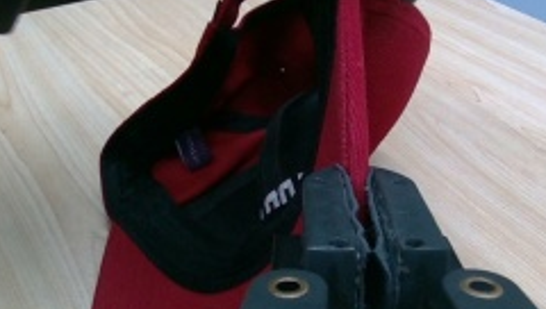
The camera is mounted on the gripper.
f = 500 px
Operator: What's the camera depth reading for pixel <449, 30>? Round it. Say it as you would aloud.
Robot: Forty-six centimetres
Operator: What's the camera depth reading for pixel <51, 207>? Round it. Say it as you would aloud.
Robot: Twenty-seven centimetres
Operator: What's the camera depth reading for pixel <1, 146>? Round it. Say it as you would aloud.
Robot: Thirty-one centimetres
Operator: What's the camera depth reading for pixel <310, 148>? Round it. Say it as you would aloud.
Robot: Twenty-one centimetres
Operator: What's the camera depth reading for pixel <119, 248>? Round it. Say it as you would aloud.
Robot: Twenty-five centimetres
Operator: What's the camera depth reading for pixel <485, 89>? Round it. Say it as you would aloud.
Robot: Thirty-eight centimetres
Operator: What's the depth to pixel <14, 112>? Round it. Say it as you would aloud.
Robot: Thirty-four centimetres
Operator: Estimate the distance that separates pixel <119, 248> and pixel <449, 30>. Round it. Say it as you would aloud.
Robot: Thirty-six centimetres
